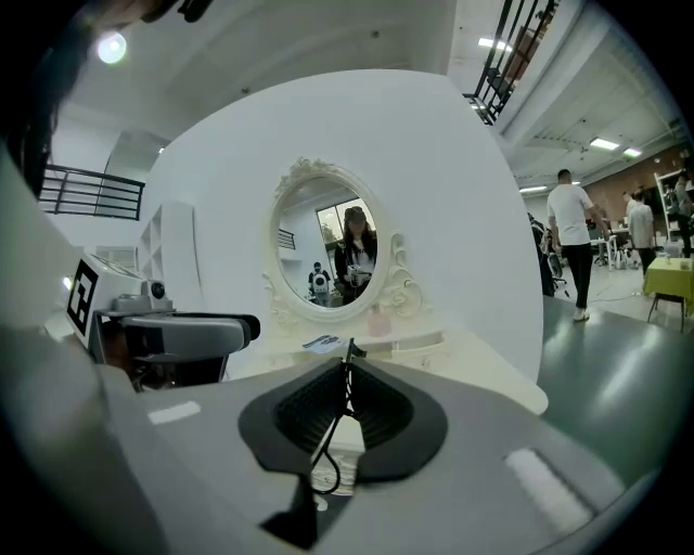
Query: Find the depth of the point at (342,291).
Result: 66.3 centimetres.
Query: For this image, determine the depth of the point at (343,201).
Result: 63.5 centimetres.
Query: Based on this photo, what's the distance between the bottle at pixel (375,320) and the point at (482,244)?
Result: 48.6 centimetres.
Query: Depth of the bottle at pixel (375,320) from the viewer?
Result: 51.8 centimetres.
